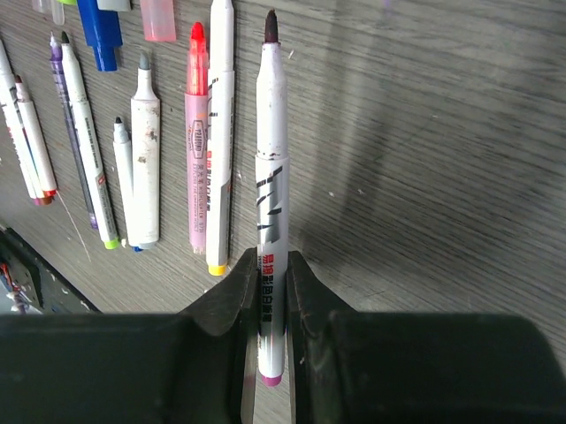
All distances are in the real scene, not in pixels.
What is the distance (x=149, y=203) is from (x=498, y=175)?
16.4 centimetres

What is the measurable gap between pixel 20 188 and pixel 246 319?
34.3cm

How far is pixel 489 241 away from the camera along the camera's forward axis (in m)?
0.10

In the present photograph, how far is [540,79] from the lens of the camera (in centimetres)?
8.4

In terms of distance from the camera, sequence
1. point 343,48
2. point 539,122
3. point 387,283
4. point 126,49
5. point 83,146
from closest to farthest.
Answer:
point 539,122, point 343,48, point 387,283, point 126,49, point 83,146

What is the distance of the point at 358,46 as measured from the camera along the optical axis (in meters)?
0.10

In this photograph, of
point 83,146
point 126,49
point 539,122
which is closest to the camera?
point 539,122

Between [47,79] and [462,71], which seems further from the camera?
[47,79]

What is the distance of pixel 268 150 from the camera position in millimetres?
101

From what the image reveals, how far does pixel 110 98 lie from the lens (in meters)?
0.19

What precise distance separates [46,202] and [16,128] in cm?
6.1

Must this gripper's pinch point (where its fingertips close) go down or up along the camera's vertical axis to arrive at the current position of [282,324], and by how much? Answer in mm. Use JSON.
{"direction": "down", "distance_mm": 21}

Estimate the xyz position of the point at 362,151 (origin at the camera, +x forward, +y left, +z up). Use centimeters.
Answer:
(11.8, -2.8, 2.2)

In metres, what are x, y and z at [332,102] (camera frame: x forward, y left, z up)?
(0.117, -0.018, 0.038)

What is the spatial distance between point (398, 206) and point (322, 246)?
0.04 metres

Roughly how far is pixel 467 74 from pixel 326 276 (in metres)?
0.09

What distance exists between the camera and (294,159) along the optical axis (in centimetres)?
13.4

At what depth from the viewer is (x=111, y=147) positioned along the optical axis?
0.675 feet

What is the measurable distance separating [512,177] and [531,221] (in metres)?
0.01

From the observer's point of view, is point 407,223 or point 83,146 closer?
point 407,223

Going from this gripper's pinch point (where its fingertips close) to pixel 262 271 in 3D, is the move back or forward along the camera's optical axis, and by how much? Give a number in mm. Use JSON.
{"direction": "back", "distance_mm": 33}

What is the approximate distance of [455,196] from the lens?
0.348 feet

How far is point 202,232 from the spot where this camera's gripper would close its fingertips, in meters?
0.04

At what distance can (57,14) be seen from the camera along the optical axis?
0.586 feet

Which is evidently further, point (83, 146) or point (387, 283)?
point (83, 146)

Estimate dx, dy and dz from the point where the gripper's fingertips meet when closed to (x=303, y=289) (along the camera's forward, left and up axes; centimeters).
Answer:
(-5.3, -0.9, -0.3)

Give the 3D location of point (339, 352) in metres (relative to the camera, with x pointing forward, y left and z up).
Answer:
(0.036, -0.006, -0.014)
